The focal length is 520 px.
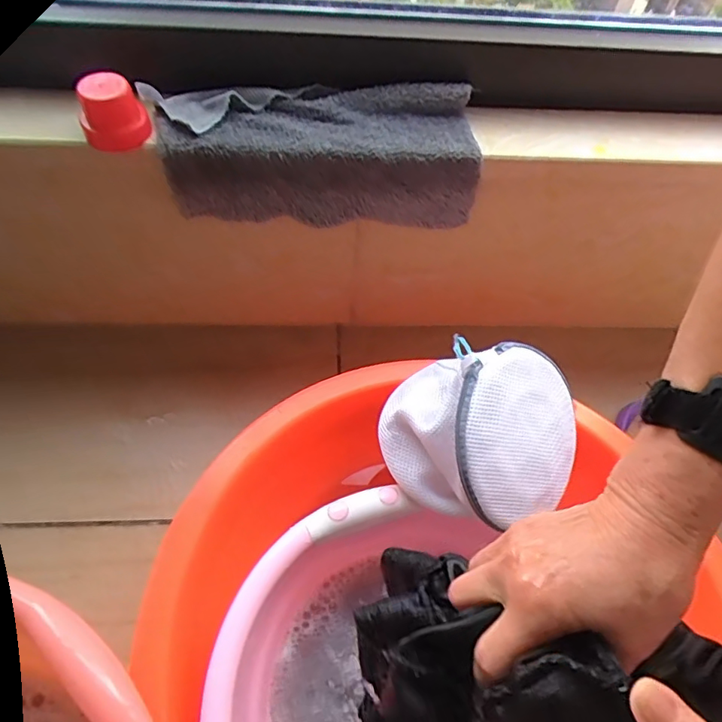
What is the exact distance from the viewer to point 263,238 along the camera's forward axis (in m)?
0.624

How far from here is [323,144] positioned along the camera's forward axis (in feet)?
1.665

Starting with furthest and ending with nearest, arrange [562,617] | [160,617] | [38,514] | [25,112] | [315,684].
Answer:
[38,514]
[25,112]
[315,684]
[160,617]
[562,617]

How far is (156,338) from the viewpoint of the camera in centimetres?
75.2

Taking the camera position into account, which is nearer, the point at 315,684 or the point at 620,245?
the point at 315,684

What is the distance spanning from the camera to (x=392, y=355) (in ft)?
2.471

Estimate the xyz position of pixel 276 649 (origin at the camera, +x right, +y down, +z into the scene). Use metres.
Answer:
(-0.081, 0.278, 0.503)

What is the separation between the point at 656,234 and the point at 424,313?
1.009 feet

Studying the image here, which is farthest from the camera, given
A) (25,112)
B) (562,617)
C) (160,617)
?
(25,112)

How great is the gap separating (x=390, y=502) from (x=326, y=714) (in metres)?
0.201

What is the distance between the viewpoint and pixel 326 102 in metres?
0.524

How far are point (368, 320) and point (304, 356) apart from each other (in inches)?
4.26

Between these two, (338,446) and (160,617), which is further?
(338,446)

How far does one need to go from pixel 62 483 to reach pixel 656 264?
31.22 inches

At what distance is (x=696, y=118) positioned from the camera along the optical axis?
0.558 m

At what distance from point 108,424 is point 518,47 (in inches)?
25.52

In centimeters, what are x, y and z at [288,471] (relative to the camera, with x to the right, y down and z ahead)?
(-7.8, 11.9, 56.2)

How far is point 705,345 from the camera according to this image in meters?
0.256

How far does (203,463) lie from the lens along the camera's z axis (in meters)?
0.663

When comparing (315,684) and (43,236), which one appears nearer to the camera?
(315,684)

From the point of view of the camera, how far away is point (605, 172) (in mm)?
557

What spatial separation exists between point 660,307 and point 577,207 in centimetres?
24.0

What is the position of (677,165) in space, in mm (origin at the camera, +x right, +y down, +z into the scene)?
(329, -203, 544)
